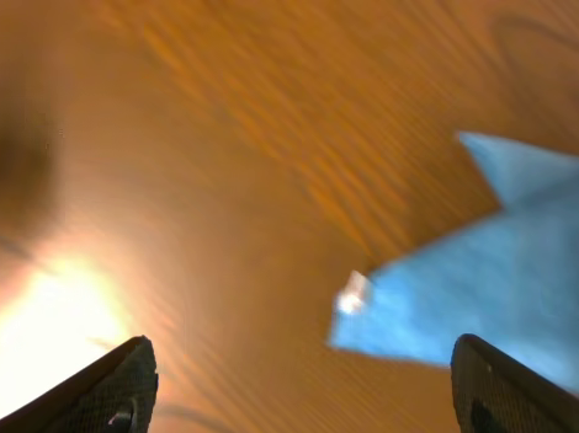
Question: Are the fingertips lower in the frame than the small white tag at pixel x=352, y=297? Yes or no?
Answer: yes

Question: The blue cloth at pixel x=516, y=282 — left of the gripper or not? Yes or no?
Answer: no

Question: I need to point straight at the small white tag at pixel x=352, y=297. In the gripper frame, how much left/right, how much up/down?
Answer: 45 mm right; 128 mm down

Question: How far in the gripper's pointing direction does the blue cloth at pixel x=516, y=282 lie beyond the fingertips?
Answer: 224 mm

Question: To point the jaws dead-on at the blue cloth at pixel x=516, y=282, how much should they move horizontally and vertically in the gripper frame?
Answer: 190 mm right; 124 mm down

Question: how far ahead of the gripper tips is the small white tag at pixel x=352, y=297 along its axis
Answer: 208 mm

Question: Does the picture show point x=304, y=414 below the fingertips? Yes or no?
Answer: yes

